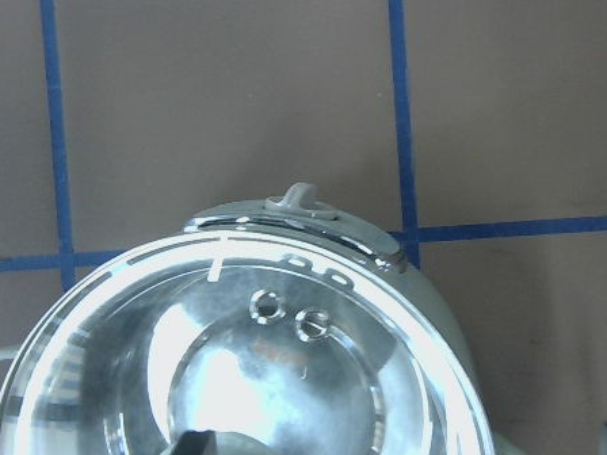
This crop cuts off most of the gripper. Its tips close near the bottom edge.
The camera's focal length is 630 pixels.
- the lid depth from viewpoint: 380 millimeters
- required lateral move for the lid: left
